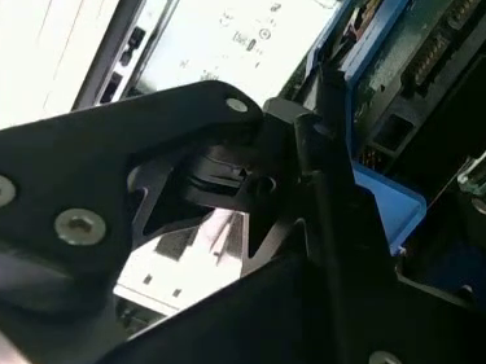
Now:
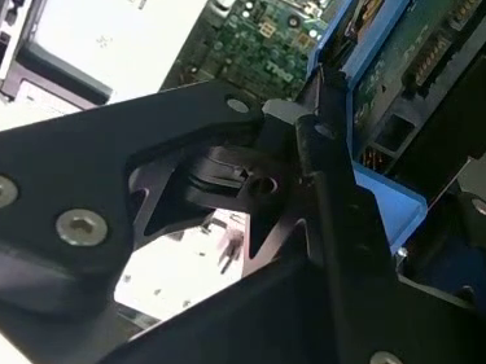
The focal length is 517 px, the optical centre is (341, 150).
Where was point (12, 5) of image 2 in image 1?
[127, 48]
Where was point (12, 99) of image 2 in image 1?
hidden
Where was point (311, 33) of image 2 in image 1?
hidden
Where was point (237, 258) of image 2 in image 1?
hidden
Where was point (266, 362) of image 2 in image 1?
on the gripper
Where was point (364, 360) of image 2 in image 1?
on the gripper
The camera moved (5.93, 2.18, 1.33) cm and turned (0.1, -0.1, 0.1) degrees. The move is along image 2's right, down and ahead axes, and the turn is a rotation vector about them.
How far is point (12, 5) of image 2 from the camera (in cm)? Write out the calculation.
Match in image 1: (127, 48)
Lens distortion: small
Without the rotation = (127, 48) rotated by (-0.1, 0.1, -0.1) degrees = (128, 49)
Shift in x = 128 − 12 = 116 px
Pixels from centre = 128 − 341 = -213 px
Depth = (focal length × move right − pixels from centre × move ahead) ÷ shift = (517 × 5.93 − (-213) × 1.33) ÷ 116 = (3065.81 − (-283.29)) ÷ 116 = 3349.1 ÷ 116 = 28.9 cm
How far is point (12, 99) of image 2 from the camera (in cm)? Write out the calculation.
Match in image 1: hidden, so can't triangulate
Depth ≈ 31.1 cm
